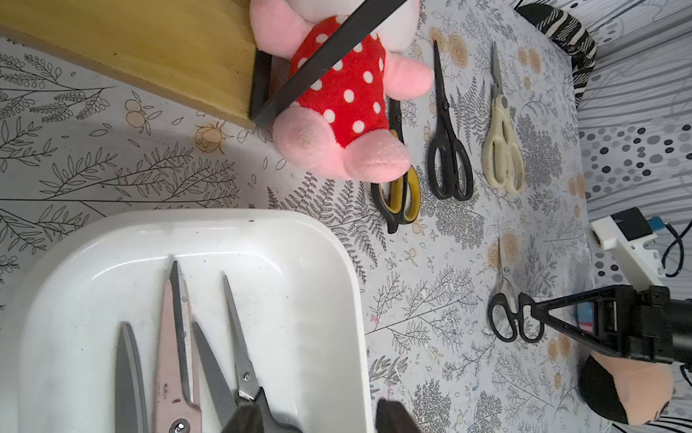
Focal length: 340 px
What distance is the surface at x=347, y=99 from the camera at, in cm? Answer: 22.9 cm
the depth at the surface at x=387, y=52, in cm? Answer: 25.6 cm
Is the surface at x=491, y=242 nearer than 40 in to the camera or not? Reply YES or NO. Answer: YES
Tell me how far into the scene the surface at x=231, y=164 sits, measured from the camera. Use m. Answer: 0.236 m
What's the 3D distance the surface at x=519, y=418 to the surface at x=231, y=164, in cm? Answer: 44.5 cm
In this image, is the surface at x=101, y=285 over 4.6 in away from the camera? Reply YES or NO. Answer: YES
